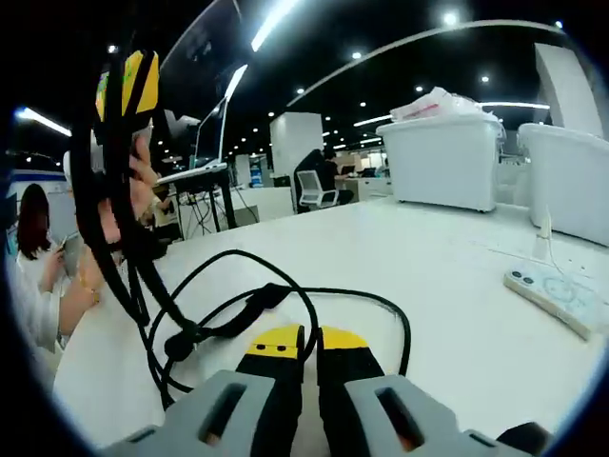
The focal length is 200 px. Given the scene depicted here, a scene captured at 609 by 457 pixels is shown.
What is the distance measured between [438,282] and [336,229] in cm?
26.2

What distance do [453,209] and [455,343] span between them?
537mm

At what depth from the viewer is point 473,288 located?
0.156 meters

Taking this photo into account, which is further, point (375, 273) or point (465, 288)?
point (375, 273)

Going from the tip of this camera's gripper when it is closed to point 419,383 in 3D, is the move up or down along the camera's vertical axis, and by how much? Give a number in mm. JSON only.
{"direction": "down", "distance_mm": 38}

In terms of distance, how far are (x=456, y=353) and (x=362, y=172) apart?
371.7 cm

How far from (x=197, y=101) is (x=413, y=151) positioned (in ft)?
2.871

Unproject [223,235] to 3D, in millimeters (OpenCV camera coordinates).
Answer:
(-231, 18, 467)

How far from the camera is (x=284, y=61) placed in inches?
98.23

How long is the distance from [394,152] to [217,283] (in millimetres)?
651

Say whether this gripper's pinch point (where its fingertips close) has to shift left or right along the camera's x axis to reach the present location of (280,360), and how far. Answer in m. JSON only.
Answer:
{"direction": "left", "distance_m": 0.026}

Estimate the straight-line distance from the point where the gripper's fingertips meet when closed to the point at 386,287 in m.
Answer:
0.094

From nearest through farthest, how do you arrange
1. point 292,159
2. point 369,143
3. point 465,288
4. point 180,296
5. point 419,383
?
point 419,383 < point 465,288 < point 180,296 < point 292,159 < point 369,143

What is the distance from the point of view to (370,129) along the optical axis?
5.262 m

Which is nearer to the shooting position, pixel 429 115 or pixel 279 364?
pixel 279 364

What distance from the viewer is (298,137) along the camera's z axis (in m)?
4.781

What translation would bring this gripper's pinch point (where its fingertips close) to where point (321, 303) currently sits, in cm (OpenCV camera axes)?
(-0.6, 1.6, 5.5)

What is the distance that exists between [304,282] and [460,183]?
1.738 feet

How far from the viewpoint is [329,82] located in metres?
3.386

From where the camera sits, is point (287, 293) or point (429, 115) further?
point (429, 115)

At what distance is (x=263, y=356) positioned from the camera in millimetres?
70

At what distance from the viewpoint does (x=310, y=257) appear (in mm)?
296

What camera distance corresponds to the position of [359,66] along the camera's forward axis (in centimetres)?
274.0

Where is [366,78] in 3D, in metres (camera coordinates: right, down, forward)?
(1.055, -3.074, 3.183)

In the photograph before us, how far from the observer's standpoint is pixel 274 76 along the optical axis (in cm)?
295.3

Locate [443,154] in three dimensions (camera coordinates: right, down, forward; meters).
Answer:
(0.376, -0.216, 0.473)

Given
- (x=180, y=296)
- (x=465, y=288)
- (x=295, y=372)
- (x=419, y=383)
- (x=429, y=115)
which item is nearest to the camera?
(x=295, y=372)
